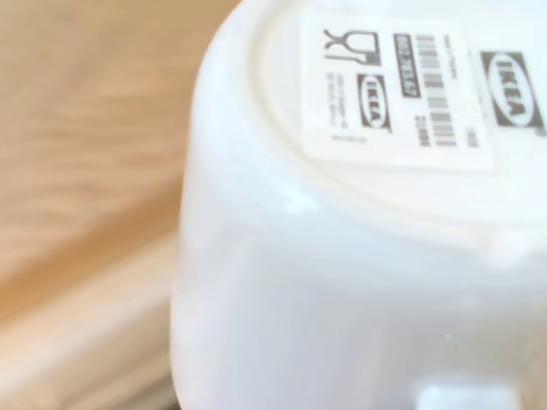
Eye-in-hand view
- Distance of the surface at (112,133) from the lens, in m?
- 0.273 m
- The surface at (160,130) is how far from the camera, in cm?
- 27.6 cm
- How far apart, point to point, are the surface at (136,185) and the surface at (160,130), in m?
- 0.023 m
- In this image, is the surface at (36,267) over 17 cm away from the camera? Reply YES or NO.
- YES
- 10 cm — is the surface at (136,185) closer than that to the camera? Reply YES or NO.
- NO
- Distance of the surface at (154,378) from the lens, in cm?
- 24.6 cm
